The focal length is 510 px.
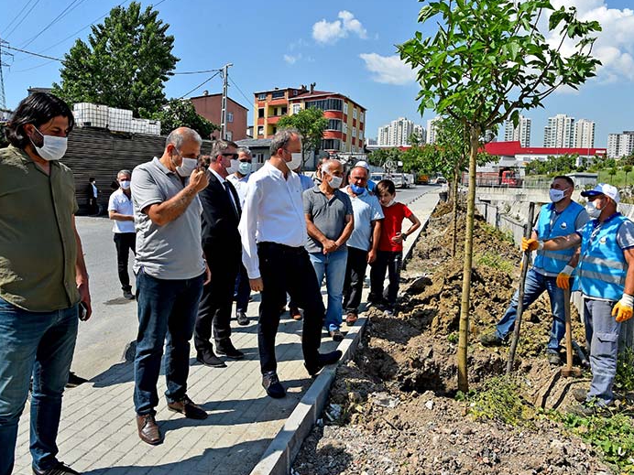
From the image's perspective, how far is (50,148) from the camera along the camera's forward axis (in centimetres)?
269

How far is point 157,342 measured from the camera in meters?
3.39

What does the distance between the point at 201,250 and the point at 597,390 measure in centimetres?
325

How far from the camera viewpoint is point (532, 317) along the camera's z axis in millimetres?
5929

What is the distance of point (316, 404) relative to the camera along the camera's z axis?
3678 mm

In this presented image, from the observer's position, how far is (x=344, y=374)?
4.27 meters

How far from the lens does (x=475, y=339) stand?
5589 mm

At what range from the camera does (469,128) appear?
157 inches

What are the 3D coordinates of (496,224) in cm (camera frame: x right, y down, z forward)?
(610, -43, 1718)

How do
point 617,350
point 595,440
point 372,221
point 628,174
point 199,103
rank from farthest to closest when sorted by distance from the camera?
point 199,103
point 628,174
point 372,221
point 617,350
point 595,440

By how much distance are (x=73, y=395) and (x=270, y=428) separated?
176 centimetres

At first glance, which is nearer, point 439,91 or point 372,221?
point 439,91

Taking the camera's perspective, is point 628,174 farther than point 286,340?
Yes

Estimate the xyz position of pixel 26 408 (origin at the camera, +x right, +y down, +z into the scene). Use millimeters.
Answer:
(-2234, 1317, 3971)

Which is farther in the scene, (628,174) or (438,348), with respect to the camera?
(628,174)

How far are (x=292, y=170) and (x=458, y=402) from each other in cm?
227

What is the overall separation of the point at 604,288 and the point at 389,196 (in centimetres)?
337

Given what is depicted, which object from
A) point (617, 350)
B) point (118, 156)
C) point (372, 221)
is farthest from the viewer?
point (118, 156)

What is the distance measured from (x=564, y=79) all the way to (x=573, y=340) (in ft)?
9.79

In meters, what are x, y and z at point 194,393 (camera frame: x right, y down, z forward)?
(-1.02, 1.31, 4.30)

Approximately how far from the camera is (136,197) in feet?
10.9

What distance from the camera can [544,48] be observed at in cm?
353

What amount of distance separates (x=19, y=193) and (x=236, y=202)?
2669 millimetres
